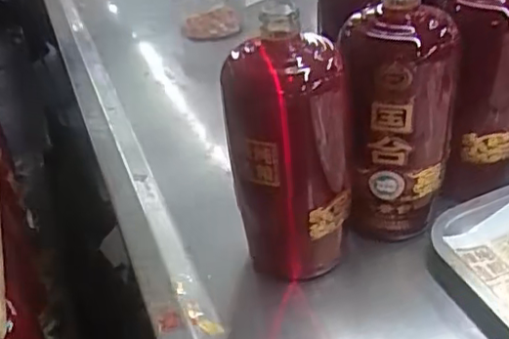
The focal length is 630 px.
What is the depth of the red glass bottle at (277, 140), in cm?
43.6
